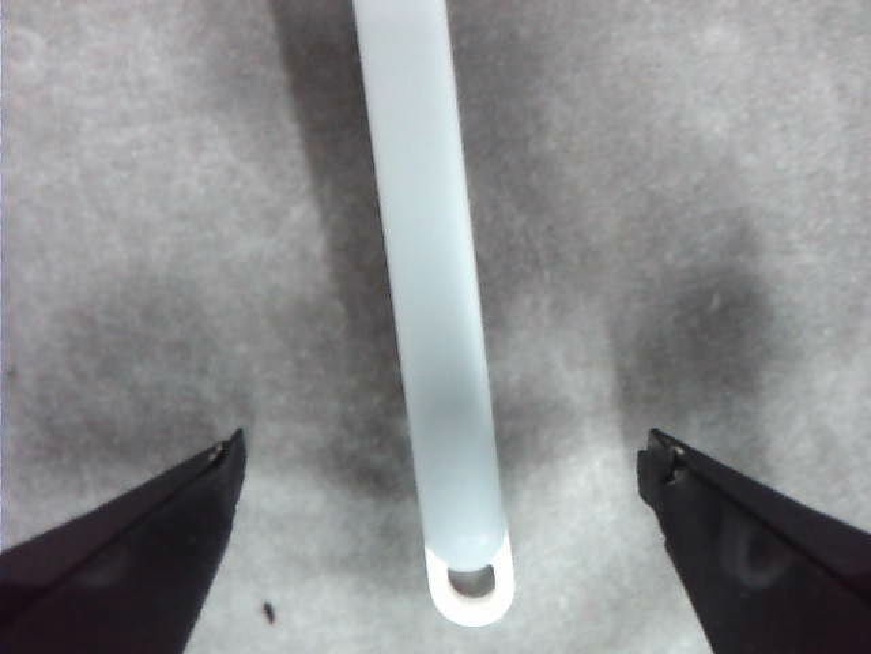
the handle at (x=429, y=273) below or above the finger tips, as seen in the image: Above.
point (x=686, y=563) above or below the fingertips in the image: Below.
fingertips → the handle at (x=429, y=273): 39mm.
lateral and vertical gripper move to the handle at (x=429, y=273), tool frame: Left: 3mm, then up: 38mm.
